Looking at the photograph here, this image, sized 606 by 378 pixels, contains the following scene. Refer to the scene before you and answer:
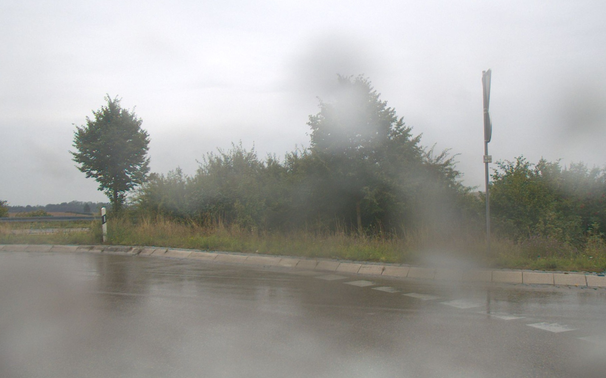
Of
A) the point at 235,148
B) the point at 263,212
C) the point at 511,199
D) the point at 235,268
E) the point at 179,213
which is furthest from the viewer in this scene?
the point at 235,148

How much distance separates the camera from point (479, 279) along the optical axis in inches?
395

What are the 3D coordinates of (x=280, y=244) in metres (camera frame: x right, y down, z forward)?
(-0.59, 1.37, 14.65)

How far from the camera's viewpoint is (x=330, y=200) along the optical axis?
1993cm

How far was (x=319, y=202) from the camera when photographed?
2044cm

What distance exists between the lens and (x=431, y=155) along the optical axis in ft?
76.0

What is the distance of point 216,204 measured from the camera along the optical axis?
22.1m

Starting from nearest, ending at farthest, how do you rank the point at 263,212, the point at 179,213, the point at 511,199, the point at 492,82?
the point at 492,82 → the point at 511,199 → the point at 263,212 → the point at 179,213

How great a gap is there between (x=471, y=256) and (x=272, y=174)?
12.7 metres

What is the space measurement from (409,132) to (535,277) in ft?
34.3

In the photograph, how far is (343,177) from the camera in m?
18.4

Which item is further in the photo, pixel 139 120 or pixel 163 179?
pixel 139 120

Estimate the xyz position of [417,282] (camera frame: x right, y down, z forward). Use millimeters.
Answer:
(2358, 1843, 11620)

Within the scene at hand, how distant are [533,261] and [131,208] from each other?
1782 cm

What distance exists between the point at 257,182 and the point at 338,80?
262 inches

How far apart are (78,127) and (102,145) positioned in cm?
133

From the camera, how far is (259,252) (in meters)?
13.8

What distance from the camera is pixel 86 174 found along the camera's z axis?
27.3 meters

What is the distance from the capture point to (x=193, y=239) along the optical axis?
54.8ft

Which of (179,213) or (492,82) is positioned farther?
(179,213)

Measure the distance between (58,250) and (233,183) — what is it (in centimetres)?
651

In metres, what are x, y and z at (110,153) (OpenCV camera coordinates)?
(-8.93, -1.59, 26.38)

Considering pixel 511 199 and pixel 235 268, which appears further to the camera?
pixel 511 199
